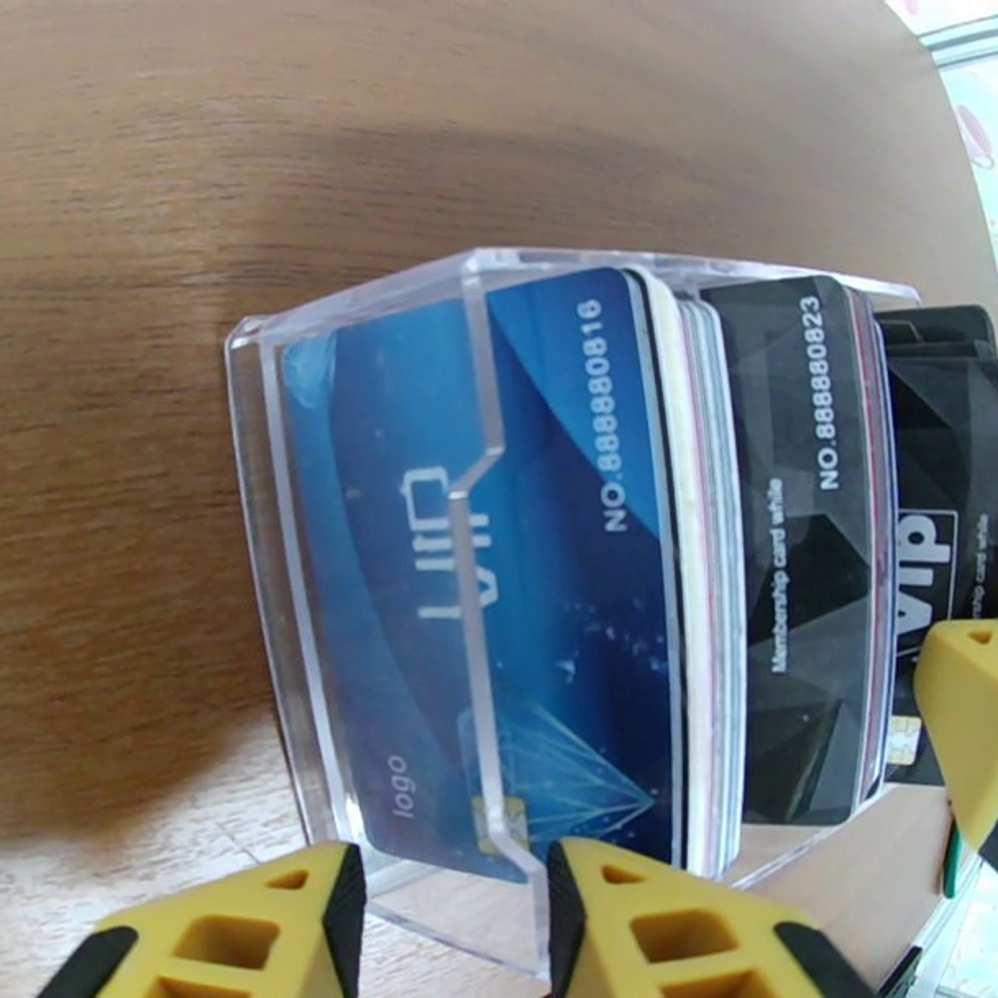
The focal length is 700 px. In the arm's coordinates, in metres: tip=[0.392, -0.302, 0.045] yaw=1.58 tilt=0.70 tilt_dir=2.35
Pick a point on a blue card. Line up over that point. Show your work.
Blue card: at (381, 407)
Going straight down, the gripper lands at: (483, 856)
Offset right in the picture: about -0.014 m
Offset up in the picture: about 0.061 m
Picture right, in the arm's axes = (cos(yaw), sin(yaw)) = (cos(1.58), sin(1.58)) = (-0.009, 1.000)
Picture up, in the arm's axes = (-sin(yaw), cos(yaw)) = (-1.000, -0.009)
Move = offset right * picture right + offset up * picture up = -0.014 * (-0.009, 1.000) + 0.061 * (-1.000, -0.009) = (-0.061, -0.015) m
Goal = tip + move = (0.392, -0.302) + (-0.061, -0.015) = (0.331, -0.317) m
Length of the move = sqrt((-0.061)^2 + (-0.015)^2) = 0.063 m
Lined up to begin with (within 0.02 m)? 0.063 >= 0.02, so no
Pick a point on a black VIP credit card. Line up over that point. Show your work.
Black VIP credit card: at (811, 424)
Going straight down, the gripper lands at: (483, 856)
Offset right in the picture: about 0.031 m
Offset up in the picture: about 0.060 m
Picture right, in the arm's axes = (cos(yaw), sin(yaw)) = (cos(1.58), sin(1.58)) = (-0.009, 1.000)
Picture up, in the arm's axes = (-sin(yaw), cos(yaw)) = (-1.000, -0.009)
Move = offset right * picture right + offset up * picture up = 0.031 * (-0.009, 1.000) + 0.060 * (-1.000, -0.009) = (-0.060, 0.030) m
Goal = tip + move = (0.392, -0.302) + (-0.060, 0.030) = (0.332, -0.272) m
Length of the move = sqrt((-0.060)^2 + 0.030^2) = 0.067 m
Lined up to begin with (within 0.02 m)? 0.067 >= 0.02, so no
